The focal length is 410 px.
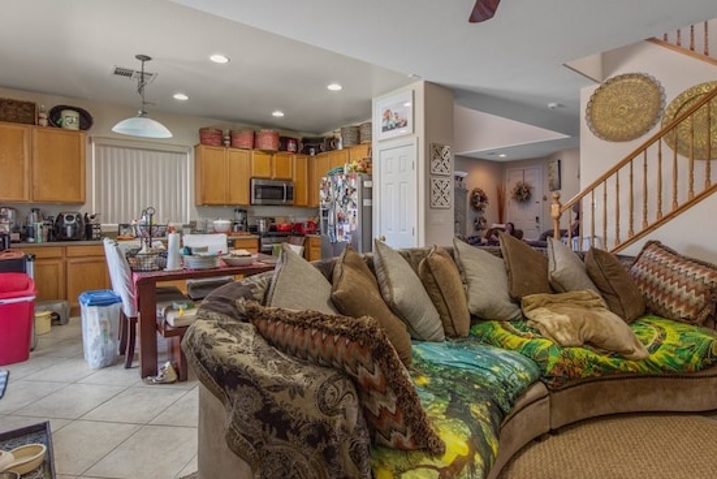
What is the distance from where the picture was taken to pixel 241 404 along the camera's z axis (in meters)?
1.03

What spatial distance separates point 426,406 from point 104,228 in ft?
18.1

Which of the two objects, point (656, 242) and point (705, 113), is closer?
point (656, 242)

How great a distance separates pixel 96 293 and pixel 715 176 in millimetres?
5633

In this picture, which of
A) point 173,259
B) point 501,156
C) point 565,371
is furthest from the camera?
point 501,156

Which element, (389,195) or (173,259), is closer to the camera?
(173,259)

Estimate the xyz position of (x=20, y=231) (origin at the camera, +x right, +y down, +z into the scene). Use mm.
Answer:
(-4026, -102, 4919)

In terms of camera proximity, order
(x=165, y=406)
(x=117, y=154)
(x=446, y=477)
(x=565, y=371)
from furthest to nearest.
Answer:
(x=117, y=154) > (x=165, y=406) > (x=565, y=371) > (x=446, y=477)

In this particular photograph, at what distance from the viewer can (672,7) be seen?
2.73 meters

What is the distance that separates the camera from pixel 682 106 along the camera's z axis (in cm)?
392

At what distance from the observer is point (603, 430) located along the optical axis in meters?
2.09

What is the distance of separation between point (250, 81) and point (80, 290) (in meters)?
3.17

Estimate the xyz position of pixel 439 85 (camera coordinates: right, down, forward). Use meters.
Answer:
(0.88, -1.68, 4.40)

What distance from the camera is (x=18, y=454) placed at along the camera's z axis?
4.76 feet

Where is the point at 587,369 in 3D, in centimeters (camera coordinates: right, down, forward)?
(118, 67, 206)

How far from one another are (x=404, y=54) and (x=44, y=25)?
289cm

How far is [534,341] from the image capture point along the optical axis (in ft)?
6.88

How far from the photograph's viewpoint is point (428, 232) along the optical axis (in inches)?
174

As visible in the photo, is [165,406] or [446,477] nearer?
[446,477]

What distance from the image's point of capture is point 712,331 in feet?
7.86

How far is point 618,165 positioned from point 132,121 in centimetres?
449

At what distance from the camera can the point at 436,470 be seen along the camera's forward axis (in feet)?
3.58

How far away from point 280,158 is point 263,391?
5915 millimetres
